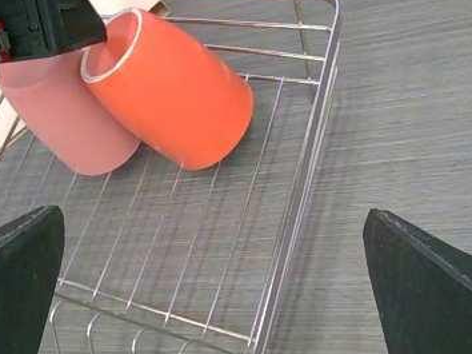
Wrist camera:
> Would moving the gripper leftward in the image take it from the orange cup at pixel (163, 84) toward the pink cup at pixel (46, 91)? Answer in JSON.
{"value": "yes"}
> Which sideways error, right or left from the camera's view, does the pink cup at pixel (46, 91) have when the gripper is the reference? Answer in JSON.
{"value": "left"}
